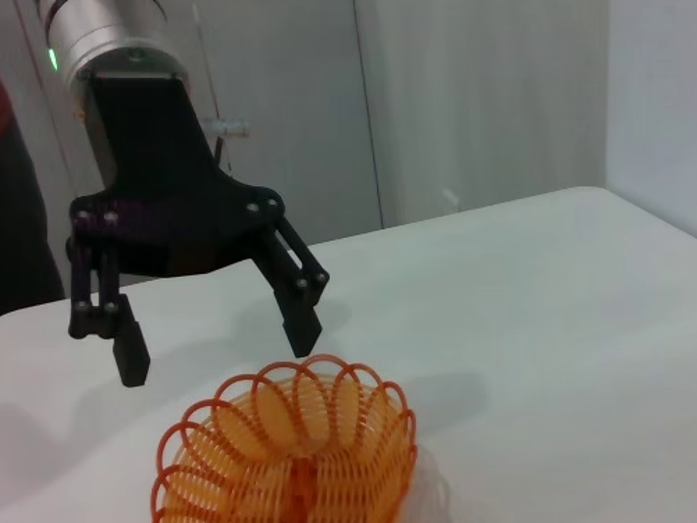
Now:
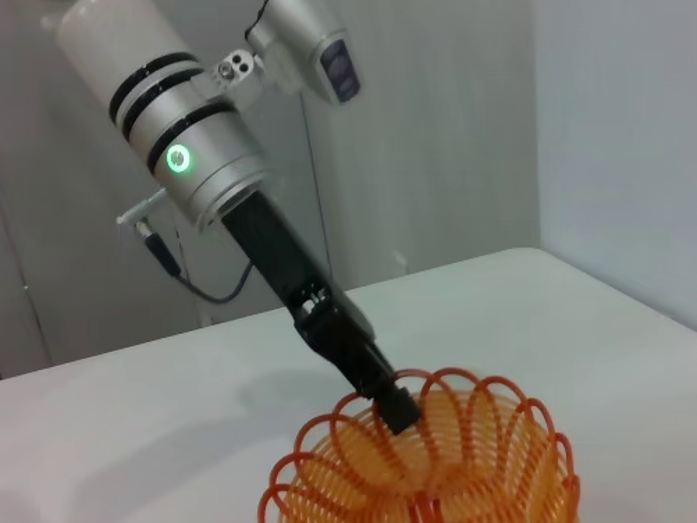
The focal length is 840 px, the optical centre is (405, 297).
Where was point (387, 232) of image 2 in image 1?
[438, 167]
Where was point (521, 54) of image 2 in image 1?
out of view
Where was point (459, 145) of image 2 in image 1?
[519, 77]
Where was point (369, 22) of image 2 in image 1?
out of view
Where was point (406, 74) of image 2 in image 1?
[467, 2]
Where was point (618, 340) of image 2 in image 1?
[684, 281]
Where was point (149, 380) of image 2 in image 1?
[209, 303]
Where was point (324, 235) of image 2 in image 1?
[373, 169]
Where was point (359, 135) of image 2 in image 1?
[414, 66]
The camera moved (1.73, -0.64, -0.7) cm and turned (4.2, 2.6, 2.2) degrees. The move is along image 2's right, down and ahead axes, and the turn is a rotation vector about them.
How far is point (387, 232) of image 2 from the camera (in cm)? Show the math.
Match in image 1: (438, 167)
Lens distortion: small
Corrected for the turn = (438, 167) rotated by (-4.2, -2.6, -2.2) degrees = (396, 229)
Parallax in x = 396 − 387 = 9 px, too small to triangulate
Depth ≈ 168.9 cm
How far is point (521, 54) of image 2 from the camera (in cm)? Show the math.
Match in image 1: out of view, so can't triangulate
Depth ≈ 107.9 cm
